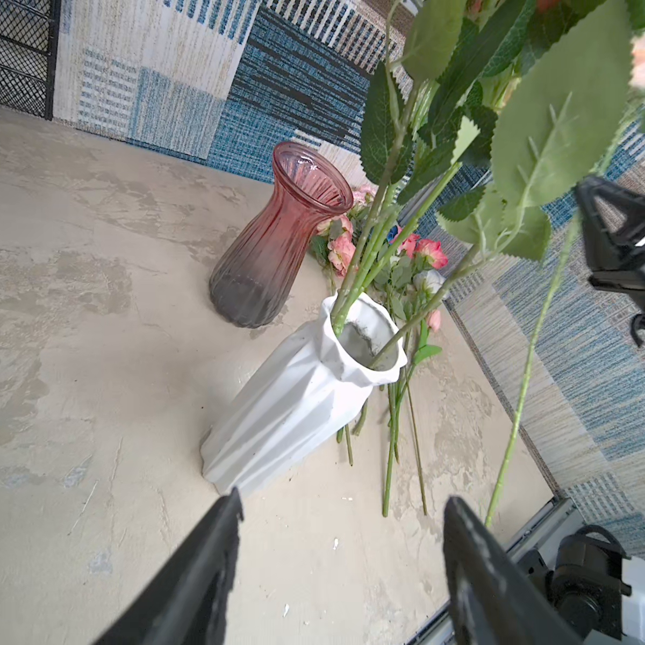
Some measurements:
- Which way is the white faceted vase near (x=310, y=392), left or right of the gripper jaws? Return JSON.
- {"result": "left"}
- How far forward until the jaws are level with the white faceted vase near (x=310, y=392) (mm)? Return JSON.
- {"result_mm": 136}
